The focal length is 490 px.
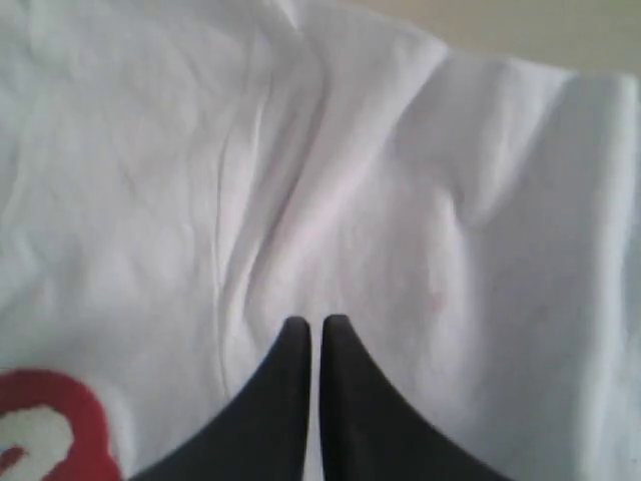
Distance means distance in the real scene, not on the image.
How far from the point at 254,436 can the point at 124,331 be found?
5.33 inches

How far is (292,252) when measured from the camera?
184 mm

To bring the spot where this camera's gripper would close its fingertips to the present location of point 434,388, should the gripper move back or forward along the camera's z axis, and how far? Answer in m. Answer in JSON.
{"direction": "forward", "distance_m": 0.040}

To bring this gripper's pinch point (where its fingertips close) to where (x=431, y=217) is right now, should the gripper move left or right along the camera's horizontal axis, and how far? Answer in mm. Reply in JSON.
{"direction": "right", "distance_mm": 41}

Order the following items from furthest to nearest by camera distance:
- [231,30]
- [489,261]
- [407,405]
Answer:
[231,30]
[489,261]
[407,405]

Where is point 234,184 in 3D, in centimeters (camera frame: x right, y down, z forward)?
(-3.3, -1.4, 19.5)

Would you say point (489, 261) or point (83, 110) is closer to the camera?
point (489, 261)

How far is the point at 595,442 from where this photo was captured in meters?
0.15

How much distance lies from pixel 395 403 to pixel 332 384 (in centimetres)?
1.2

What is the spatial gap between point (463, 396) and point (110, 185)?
0.16 metres

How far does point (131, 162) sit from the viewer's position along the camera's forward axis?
0.677 feet

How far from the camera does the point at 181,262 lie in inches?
7.64

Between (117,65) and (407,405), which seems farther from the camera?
(117,65)

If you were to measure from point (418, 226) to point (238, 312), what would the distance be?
0.07m

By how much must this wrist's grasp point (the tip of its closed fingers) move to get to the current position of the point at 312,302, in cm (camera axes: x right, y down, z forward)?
(-0.2, -0.2, 6.1)

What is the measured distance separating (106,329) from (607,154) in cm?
18.7

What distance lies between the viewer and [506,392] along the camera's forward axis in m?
0.16

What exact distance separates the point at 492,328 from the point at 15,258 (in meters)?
0.18

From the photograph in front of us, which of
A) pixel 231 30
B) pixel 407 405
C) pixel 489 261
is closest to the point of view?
pixel 407 405

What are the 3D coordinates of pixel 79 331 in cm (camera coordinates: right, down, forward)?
(-9.0, 4.2, 18.7)

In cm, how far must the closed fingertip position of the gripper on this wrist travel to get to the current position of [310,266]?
6.5

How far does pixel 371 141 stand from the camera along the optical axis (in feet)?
0.60

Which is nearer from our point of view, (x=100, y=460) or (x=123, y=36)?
(x=100, y=460)

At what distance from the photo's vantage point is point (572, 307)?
15.7 cm

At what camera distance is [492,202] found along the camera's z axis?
0.559 feet

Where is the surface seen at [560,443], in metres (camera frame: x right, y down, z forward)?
(0.072, 0.067, 0.149)

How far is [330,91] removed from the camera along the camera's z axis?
0.19m
